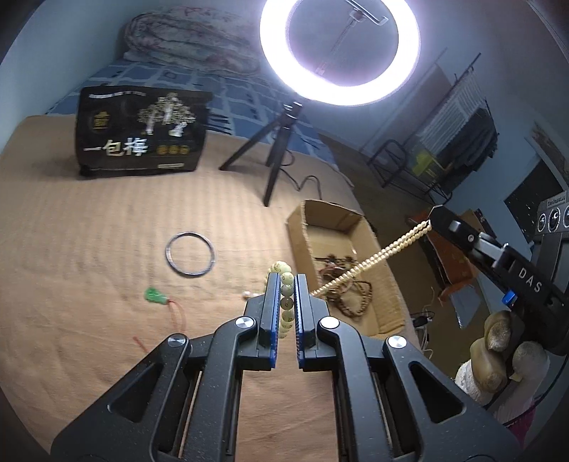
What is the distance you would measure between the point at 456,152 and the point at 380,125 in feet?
2.907

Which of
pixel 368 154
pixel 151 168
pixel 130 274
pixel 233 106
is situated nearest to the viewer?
pixel 130 274

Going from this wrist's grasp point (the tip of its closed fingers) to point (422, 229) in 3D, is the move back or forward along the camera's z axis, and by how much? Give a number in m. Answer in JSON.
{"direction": "forward", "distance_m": 0.021}

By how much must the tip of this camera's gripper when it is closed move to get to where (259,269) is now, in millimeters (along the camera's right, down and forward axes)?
(-39, 36, 203)

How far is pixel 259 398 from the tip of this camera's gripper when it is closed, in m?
0.201

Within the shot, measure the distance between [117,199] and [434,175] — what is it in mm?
2601

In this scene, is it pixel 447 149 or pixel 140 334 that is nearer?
pixel 140 334

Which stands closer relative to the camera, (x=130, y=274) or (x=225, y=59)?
(x=130, y=274)

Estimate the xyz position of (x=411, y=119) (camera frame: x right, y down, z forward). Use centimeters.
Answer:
(135.0, -111.8, 186.3)

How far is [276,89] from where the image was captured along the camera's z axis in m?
1.099

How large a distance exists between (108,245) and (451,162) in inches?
109.84

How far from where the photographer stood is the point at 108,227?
240 mm

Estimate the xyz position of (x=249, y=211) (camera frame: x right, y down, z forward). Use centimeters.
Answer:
(-6.6, -2.3, 40.0)

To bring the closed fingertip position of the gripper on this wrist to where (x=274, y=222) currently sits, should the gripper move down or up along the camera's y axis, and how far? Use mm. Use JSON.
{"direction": "up", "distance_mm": 38}

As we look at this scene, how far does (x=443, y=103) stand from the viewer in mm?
1290

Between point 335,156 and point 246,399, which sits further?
point 335,156

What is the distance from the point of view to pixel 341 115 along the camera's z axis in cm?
177.3

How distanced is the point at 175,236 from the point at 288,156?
0.406m

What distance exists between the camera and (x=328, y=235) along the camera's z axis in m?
0.456

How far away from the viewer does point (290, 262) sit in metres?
0.371

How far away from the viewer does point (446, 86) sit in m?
1.502

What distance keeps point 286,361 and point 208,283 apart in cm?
15.1

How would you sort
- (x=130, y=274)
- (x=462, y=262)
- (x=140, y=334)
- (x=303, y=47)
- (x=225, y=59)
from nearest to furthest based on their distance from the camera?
(x=140, y=334) < (x=130, y=274) < (x=303, y=47) < (x=225, y=59) < (x=462, y=262)

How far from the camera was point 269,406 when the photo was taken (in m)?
0.205

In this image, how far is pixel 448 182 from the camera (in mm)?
2037

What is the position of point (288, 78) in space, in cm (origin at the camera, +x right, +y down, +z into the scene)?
(0.6, -22.8, 28.8)

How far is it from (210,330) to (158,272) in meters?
0.102
